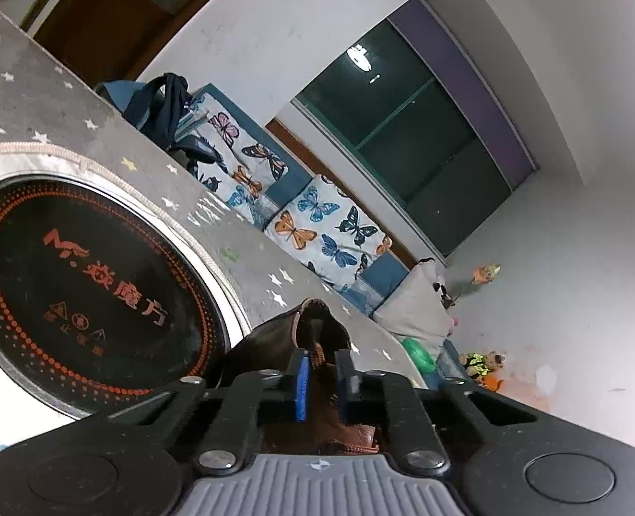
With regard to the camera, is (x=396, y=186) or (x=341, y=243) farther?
(x=396, y=186)

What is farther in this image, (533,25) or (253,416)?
(533,25)

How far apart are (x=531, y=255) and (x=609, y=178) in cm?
100.1

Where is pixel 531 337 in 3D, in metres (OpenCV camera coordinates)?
(1.397, 0.507, 1.978)

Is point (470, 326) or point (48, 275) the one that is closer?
point (48, 275)

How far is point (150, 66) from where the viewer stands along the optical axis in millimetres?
1617

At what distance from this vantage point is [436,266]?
8.086 feet

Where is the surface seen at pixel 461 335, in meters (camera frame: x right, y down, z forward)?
(1.078, 0.573, 2.464)

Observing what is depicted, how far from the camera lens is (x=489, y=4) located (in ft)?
5.475

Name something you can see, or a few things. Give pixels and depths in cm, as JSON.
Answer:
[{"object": "round black plate", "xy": [80, 278], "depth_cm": 21.5}]

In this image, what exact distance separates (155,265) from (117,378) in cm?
14.1

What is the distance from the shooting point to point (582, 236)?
207.6 cm

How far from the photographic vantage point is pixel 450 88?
8.250 ft

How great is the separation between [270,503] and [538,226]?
3062mm

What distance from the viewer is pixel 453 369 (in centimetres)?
212.2

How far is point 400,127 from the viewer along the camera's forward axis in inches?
103.95

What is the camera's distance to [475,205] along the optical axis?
301.5 cm

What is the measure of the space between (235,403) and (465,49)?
311.8cm
